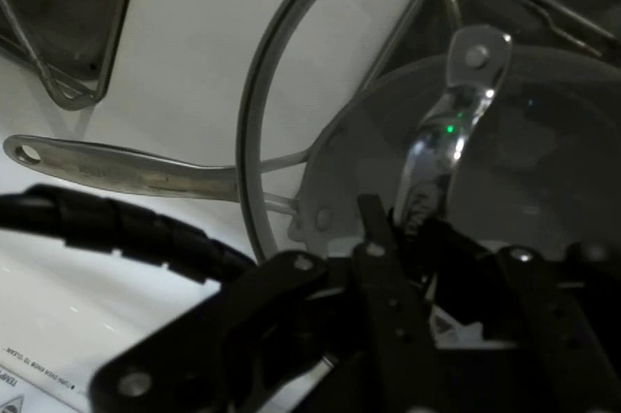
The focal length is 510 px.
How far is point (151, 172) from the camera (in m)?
0.279
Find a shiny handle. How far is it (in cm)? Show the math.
Position in the image: (478, 59)
Opposite edges: (409, 234), (490, 26)
Apparent size = sqrt((490 - 409)^2 + (234 - 26)^2) = 223 px
Real size ≈ 6.8 cm
Depth = focal length * real size / apparent size = 510 * 6.8 / 223 = 15.6 cm
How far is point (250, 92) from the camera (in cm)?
21.4
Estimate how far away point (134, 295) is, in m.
0.384
